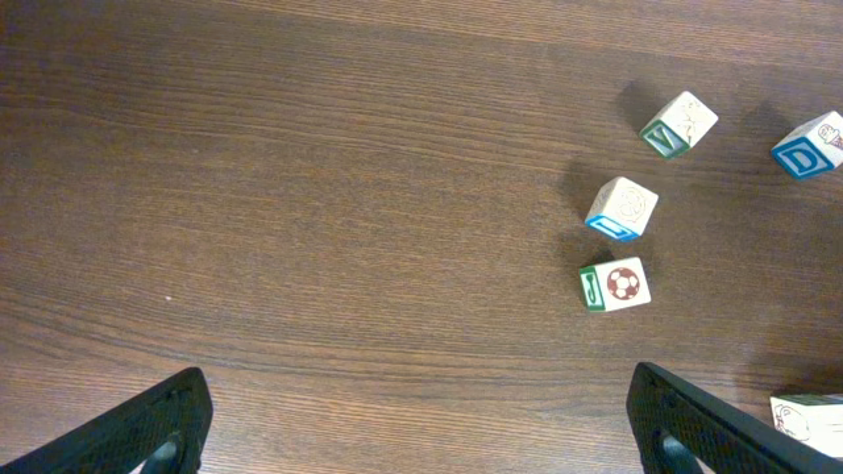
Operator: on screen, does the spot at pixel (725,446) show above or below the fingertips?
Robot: Below.
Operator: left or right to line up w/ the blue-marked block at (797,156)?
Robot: Right.
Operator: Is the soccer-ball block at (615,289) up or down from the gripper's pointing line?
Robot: Down.
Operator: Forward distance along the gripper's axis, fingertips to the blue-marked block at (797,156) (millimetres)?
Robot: Roughly 231 millimetres.
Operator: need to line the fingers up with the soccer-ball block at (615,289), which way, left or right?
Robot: Right.
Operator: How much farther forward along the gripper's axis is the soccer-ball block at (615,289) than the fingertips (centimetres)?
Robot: Roughly 16.0 centimetres.
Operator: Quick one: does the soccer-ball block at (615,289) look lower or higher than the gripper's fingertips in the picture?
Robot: Higher.
